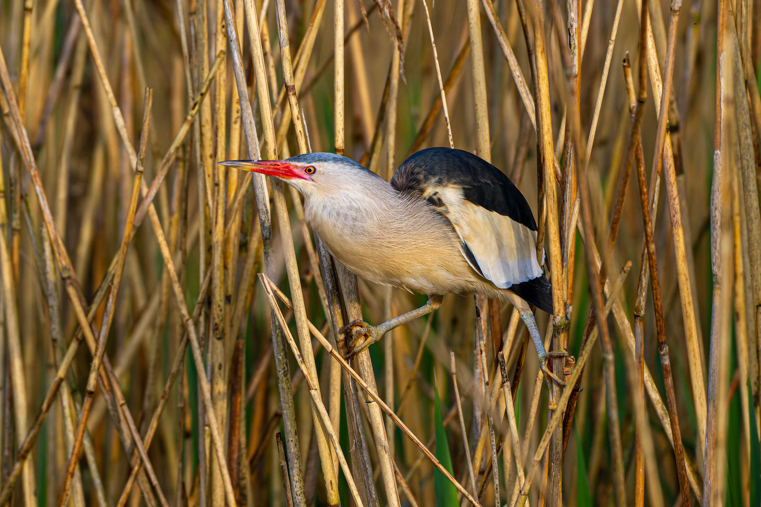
The bird at (424, 232) — depth?
(A) 65.3 centimetres
(B) 42.9 centimetres
A

Can you measure the spot at (429, 240) to the bird at (424, 232)?
0.7 centimetres

The spot at (500, 93) is how far from the camera?
(A) 44.0 centimetres
(B) 85.8 centimetres
B

Could you estimate how far the spot at (429, 240) is from the camera?
(A) 133.1 centimetres
(B) 65.3 centimetres
B

Say the depth of the spot at (196, 117).
(A) 68.7 centimetres
(B) 19.7 centimetres
(C) 36.8 centimetres
A

What depth would a depth sensor at the camera report for the spot at (236, 427)?
(A) 26.3 centimetres
(B) 72.7 centimetres
(C) 43.7 centimetres
B

